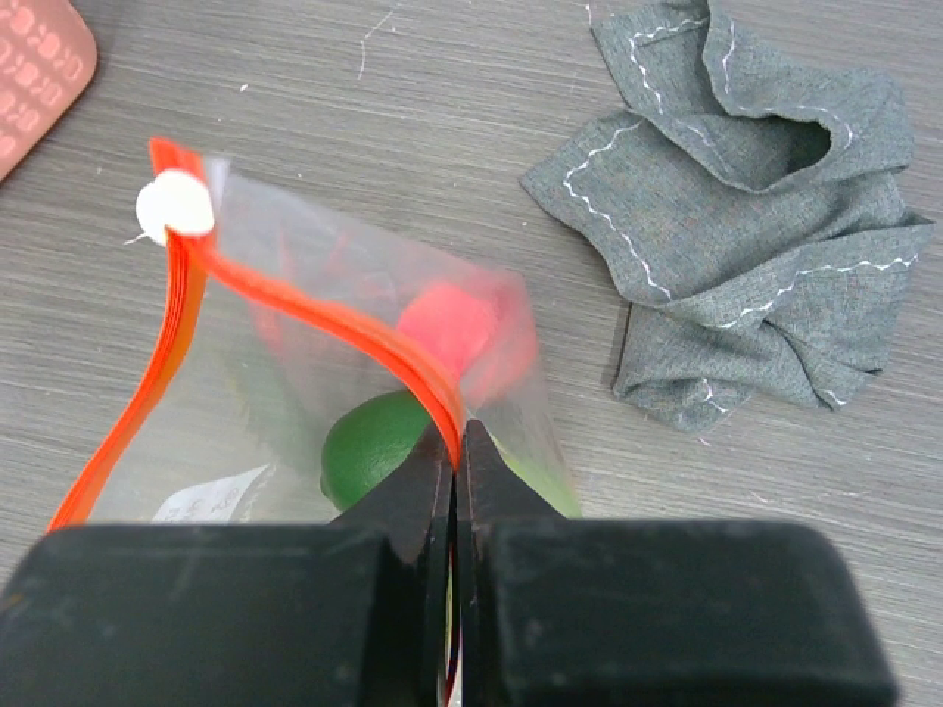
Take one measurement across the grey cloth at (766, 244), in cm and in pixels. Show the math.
True size ≈ 23.3 cm
Endpoints: (554, 154), (901, 302)
Size in the image = sqrt((901 - 554)^2 + (302 - 154)^2) = 377 px
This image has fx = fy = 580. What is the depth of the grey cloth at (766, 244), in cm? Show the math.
Depth = focal length * true size / size in the image = 580 * 23.3 / 377 = 35.8 cm
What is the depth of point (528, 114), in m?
0.40
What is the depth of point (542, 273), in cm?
38.2
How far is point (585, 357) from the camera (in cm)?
37.5
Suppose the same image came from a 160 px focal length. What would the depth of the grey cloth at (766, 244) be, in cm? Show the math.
Depth = focal length * true size / size in the image = 160 * 23.3 / 377 = 9.9 cm
